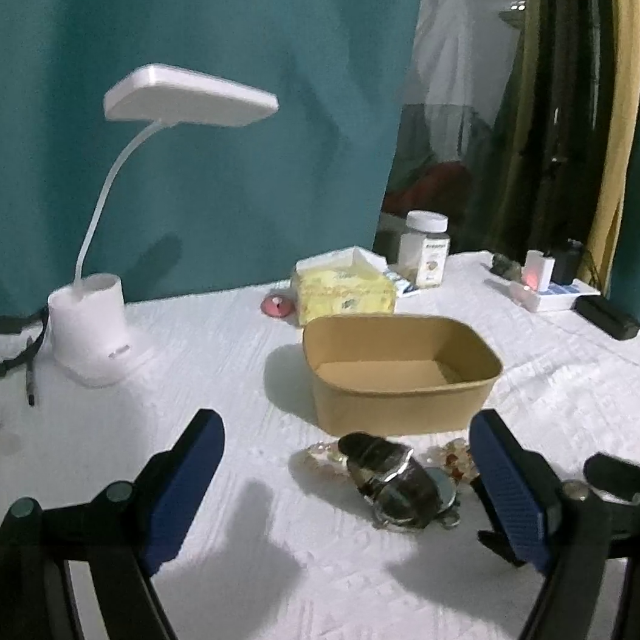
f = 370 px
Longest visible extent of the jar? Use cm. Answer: 11.9
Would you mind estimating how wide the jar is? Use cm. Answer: 7.7
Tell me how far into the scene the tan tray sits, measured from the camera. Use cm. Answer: 36.3
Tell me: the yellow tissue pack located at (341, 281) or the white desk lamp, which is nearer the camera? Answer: white desk lamp
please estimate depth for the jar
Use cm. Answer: 55.2
